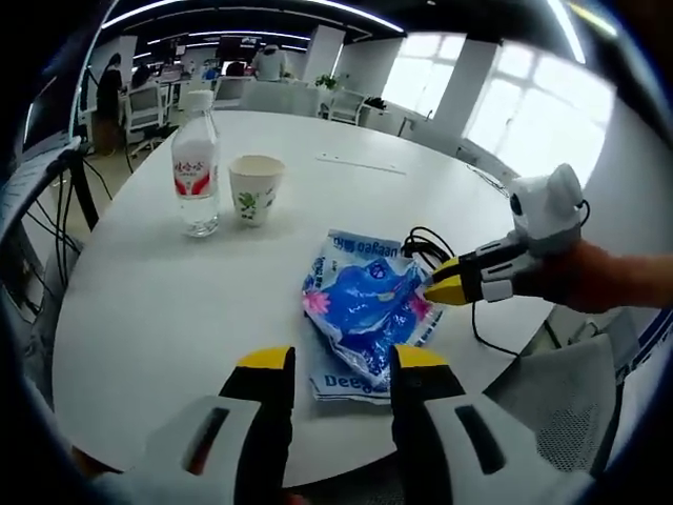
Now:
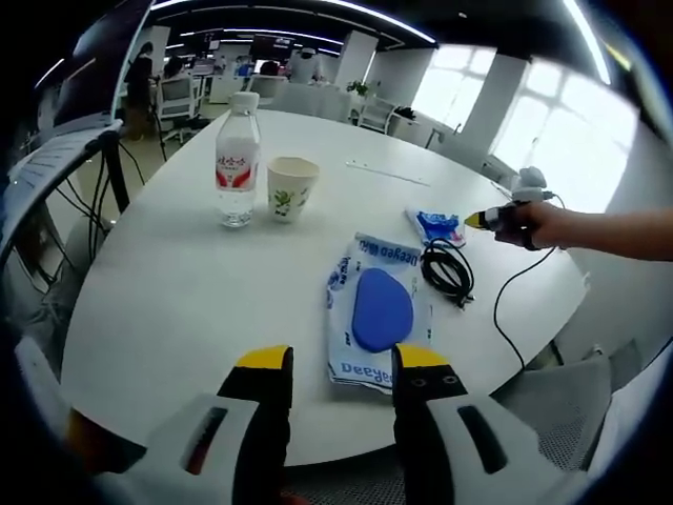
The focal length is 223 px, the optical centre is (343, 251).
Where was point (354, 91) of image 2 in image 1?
[323, 85]
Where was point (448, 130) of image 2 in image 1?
[420, 118]
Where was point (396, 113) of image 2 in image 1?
[367, 104]
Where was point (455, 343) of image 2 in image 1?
[446, 337]
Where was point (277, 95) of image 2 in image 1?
[244, 95]
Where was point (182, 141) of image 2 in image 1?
[151, 151]
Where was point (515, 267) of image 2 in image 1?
hidden
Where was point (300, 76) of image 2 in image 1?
[266, 74]
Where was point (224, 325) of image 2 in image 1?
[198, 345]
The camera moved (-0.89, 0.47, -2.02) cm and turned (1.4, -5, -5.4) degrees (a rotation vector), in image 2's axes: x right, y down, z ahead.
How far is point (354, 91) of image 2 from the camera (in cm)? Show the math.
In image 1: (323, 85)
Lens distortion: too large to triangulate
Depth by eye ≈ 281.4 cm
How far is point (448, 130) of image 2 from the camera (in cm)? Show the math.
In image 1: (420, 118)
Lens distortion: too large to triangulate
Depth by eye ≈ 300.0 cm
